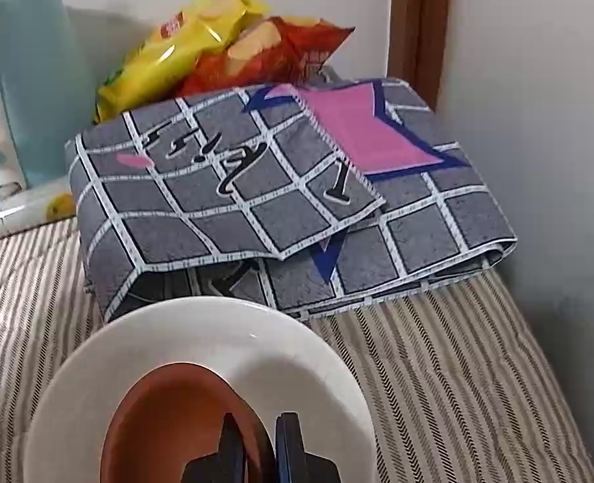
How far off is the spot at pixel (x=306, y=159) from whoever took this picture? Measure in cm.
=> The camera is 25.5 cm from the spot at pixel (x=306, y=159).
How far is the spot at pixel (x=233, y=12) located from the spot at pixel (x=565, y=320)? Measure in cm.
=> Estimated: 40.6 cm.
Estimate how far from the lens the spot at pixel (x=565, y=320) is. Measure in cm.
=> Close to 31.5 cm.
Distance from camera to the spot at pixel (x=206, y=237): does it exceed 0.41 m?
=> no
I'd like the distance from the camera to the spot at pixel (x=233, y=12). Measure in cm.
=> That's 30.8 cm.
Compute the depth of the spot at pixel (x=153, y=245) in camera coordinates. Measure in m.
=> Its depth is about 0.177 m.
